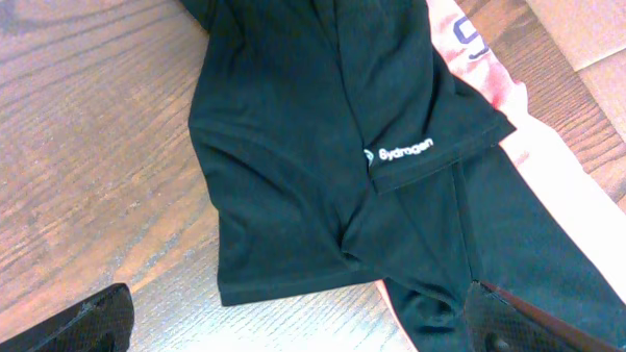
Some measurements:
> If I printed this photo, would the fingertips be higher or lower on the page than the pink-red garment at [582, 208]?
Lower
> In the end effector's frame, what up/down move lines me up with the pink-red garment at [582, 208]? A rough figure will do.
Down: 9 centimeters
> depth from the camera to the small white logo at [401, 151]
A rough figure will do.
30 centimeters
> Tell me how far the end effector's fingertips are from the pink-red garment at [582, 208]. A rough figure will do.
37 centimeters
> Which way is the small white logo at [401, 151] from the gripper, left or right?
Right
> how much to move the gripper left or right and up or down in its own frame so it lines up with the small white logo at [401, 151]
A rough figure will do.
Right: 9 centimeters / down: 3 centimeters
